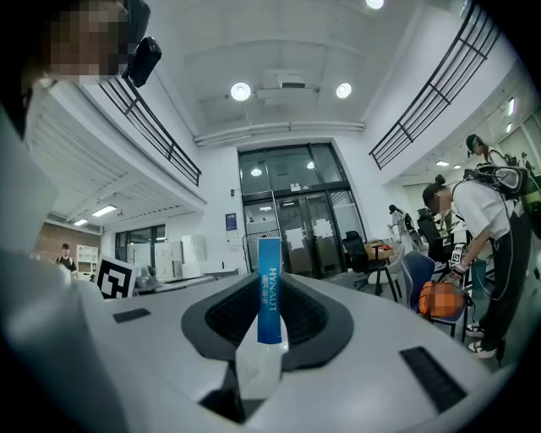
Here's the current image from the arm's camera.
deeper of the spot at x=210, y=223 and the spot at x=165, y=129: spot at x=210, y=223
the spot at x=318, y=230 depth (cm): 333
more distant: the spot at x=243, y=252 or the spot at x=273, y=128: spot at x=273, y=128
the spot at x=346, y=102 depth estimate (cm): 331
